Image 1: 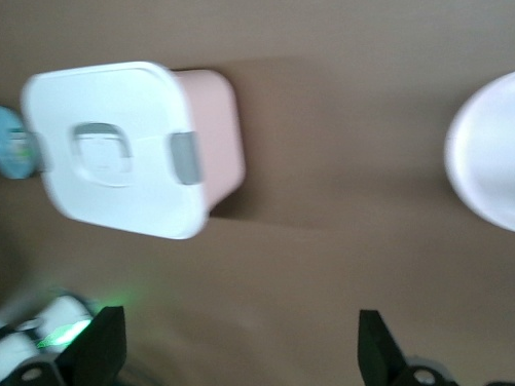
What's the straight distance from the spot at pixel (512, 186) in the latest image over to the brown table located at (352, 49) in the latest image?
Roughly 10 in.

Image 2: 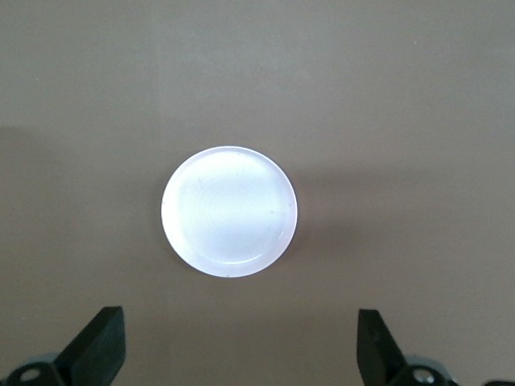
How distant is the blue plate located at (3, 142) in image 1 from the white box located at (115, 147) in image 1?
approx 24 in

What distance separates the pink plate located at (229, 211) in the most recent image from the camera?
Close to 22 in.

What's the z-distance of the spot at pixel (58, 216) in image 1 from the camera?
It's roughly 40 in from the lens.

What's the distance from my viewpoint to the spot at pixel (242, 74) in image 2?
Somewhere near 21 in.

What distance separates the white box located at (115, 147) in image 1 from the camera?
About 22 in from the camera.

